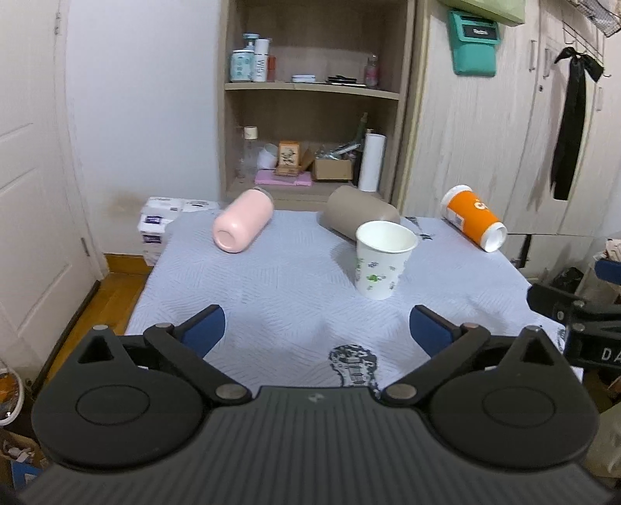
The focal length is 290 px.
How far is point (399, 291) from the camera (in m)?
0.360
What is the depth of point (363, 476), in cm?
3.6
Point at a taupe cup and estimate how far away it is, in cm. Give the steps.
Pixel: (359, 213)
Edges: (348, 239), (371, 193)
Span in pixels = sqrt((371 - 348)**2 + (239 - 193)**2) = 51 px
Real span ~ 7.9 cm
Distance = focal length * real span / span in pixels = 290 * 7.9 / 51 = 44.9 cm
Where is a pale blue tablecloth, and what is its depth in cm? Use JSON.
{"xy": [294, 287], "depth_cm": 35.3}
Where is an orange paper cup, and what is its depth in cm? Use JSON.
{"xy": [473, 217], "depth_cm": 47.5}
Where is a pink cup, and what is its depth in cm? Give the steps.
Pixel: (242, 219)
Edges: (227, 206), (259, 234)
Span in pixels = sqrt((259 - 227)**2 + (234 - 206)**2) = 43 px
Real span ~ 6.2 cm
Distance = focal length * real span / span in pixels = 290 * 6.2 / 43 = 41.8 cm
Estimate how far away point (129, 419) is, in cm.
4.3
